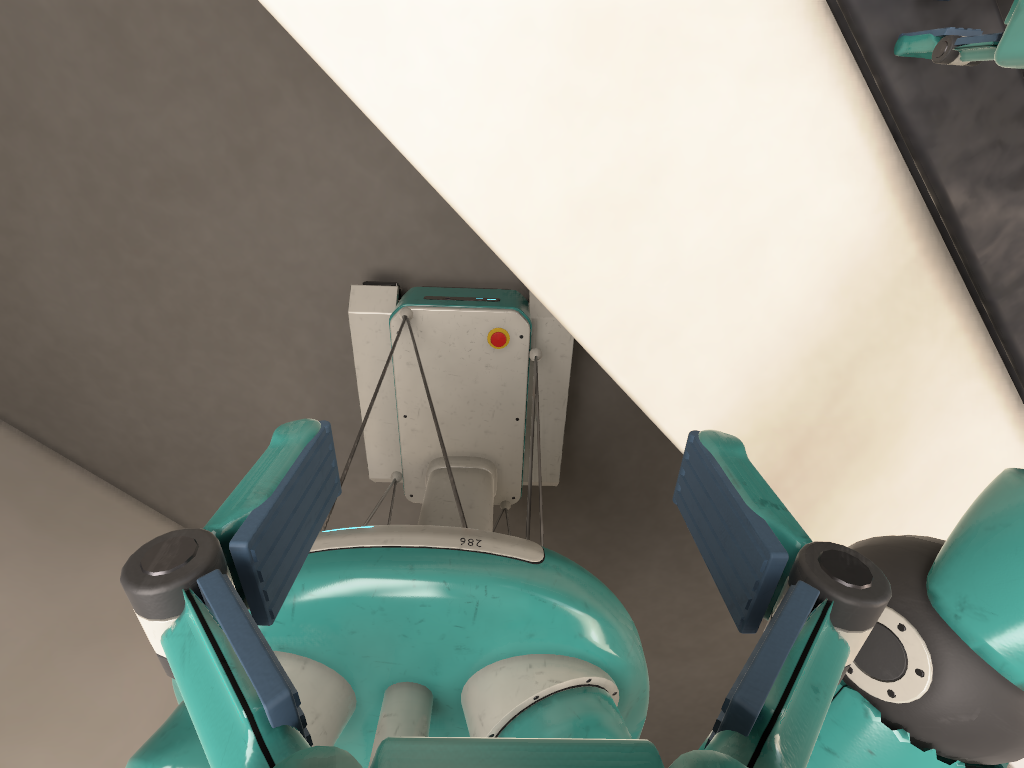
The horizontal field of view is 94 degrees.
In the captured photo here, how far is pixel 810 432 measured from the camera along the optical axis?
1.701 ft

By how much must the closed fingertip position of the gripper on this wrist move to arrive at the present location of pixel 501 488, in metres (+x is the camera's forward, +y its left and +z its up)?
(1.055, 0.026, -0.240)

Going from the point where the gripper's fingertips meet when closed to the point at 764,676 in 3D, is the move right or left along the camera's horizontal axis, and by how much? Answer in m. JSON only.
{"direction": "right", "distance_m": 0.038}

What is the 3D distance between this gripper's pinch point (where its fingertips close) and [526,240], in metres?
0.322

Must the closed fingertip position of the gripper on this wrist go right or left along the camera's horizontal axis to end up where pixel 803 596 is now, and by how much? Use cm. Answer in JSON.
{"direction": "right", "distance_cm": 5.2}

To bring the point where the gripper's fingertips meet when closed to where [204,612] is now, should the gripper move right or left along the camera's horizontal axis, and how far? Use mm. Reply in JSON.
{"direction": "left", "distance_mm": 49}

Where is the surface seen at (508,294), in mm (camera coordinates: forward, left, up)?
(1061, 8, 200)

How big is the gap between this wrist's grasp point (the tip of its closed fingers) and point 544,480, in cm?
115.3

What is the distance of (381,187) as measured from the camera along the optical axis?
3.497 feet

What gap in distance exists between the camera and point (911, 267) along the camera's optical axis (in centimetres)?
43.6

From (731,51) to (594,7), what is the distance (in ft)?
0.356

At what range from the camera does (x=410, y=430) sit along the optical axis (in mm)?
1107

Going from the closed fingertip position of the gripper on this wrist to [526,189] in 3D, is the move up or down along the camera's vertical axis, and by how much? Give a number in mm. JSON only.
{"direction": "up", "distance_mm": 185}

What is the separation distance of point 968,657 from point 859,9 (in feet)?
1.307

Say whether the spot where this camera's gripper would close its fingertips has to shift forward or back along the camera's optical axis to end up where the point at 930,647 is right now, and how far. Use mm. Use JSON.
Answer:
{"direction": "forward", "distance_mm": 57}

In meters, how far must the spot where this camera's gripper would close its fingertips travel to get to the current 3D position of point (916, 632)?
0.195

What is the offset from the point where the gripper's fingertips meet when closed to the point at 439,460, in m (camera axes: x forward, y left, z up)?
(0.997, 0.172, -0.161)

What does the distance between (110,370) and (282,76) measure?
89.6cm

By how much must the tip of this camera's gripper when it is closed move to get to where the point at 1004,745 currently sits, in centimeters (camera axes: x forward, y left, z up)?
(4.9, -19.1, -11.9)

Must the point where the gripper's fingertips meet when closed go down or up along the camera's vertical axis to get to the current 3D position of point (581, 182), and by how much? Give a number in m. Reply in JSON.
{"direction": "up", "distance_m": 0.190}
